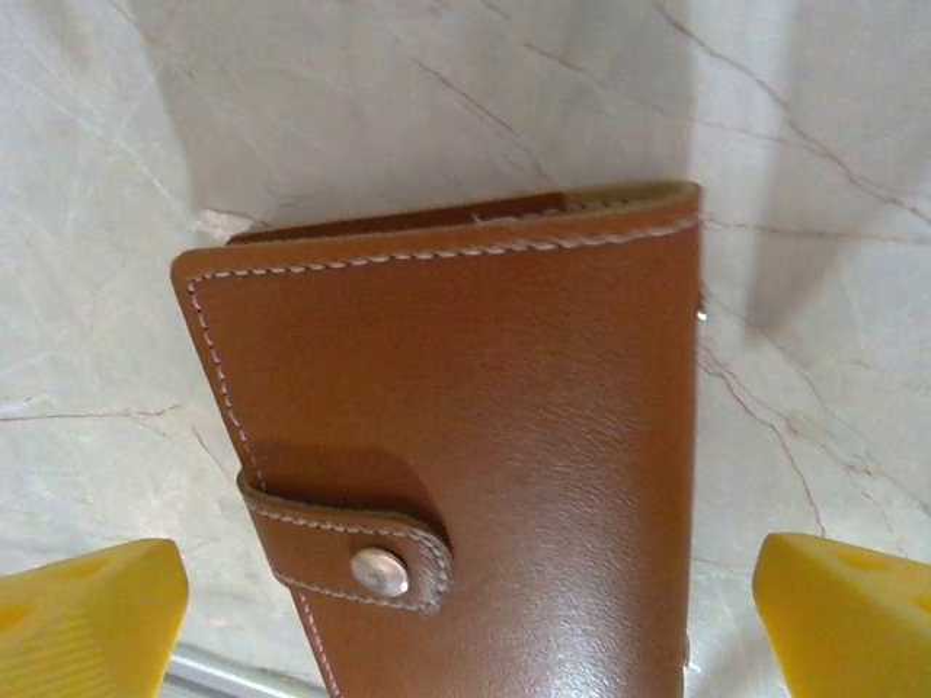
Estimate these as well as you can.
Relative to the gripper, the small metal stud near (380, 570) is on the left.
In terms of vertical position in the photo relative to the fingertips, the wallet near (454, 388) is further up.
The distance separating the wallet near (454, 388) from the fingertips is 0.03 m.
